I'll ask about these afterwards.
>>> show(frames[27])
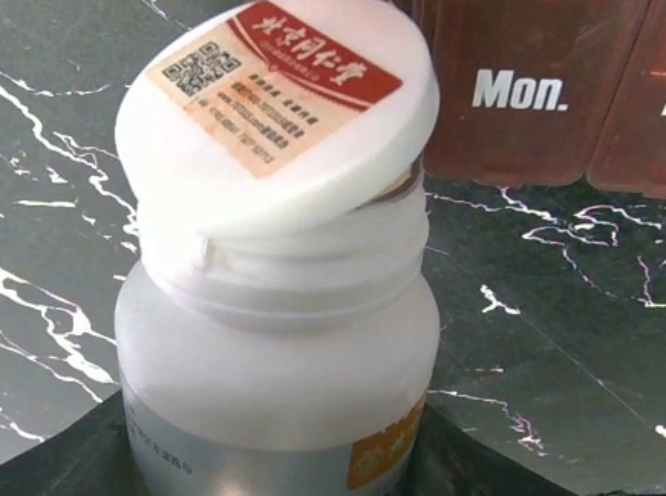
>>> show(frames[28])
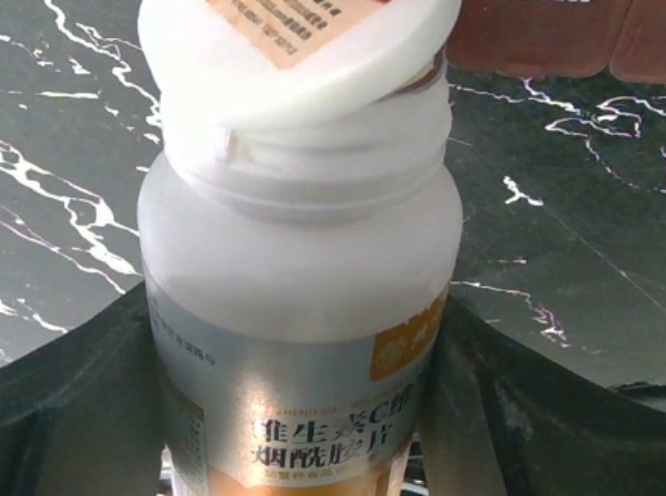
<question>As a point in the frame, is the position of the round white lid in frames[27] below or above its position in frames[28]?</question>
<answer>below</answer>
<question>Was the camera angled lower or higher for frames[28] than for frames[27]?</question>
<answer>lower</answer>
